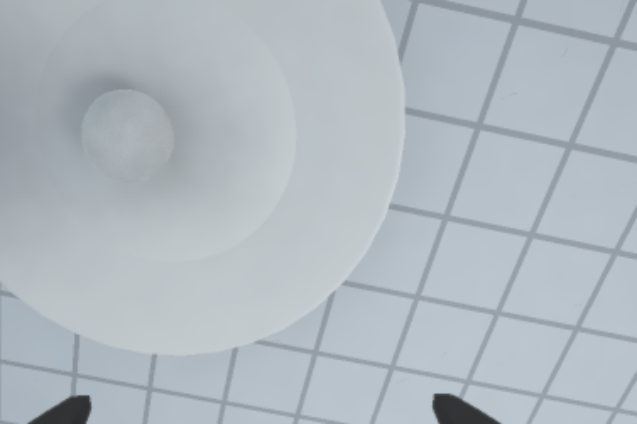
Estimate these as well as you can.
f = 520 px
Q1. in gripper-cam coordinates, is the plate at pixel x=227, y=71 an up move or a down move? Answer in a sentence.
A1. It has to go up to point at the plate.

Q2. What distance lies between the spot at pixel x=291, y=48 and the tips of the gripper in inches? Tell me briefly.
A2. Close to 6.9 inches.

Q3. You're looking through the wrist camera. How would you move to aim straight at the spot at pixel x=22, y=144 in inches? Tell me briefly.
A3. Just 4.9 inches left and 2.0 inches up.

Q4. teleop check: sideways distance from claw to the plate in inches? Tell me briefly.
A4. About 0.6 inches left, I think.

